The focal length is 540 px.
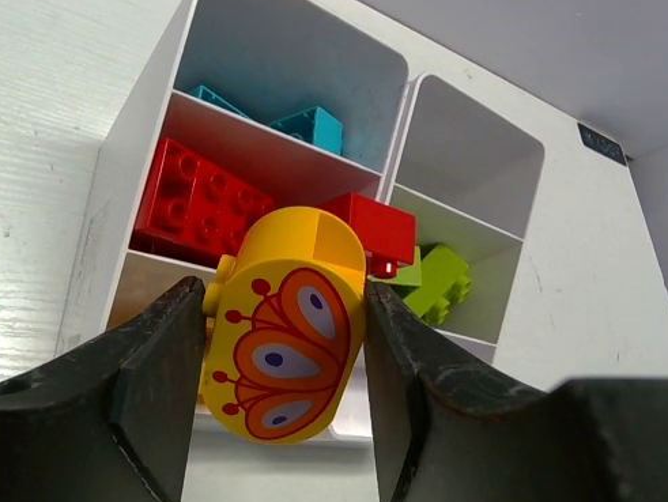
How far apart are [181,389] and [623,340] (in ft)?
1.79

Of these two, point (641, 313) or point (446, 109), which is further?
point (641, 313)

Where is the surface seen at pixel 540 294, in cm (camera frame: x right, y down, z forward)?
(18.3, 3.8, 48.5)

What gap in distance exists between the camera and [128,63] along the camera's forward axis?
0.30 metres

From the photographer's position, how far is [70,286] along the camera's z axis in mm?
241

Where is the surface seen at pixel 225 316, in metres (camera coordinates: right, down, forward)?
(-0.028, 0.017, 0.138)

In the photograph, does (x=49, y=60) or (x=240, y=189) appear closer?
(x=240, y=189)

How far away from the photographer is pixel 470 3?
0.47m

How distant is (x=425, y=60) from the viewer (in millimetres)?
490

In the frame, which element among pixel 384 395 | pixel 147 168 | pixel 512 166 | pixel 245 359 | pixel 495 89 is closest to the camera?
pixel 384 395

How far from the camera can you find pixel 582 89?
1.992ft

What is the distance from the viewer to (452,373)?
8.4 cm

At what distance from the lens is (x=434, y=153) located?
283 mm

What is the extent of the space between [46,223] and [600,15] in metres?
0.50

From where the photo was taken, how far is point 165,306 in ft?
0.38

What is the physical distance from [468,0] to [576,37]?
0.13 m

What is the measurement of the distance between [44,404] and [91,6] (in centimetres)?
29.9

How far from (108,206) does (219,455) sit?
0.440ft

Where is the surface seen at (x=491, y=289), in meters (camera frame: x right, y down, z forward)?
(0.082, 0.020, 0.283)

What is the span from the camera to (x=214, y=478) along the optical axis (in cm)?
25.7

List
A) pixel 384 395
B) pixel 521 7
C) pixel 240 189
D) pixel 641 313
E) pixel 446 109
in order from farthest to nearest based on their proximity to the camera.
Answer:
pixel 641 313 → pixel 521 7 → pixel 446 109 → pixel 240 189 → pixel 384 395

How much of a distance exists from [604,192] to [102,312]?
0.62m

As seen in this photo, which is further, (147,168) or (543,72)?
(543,72)
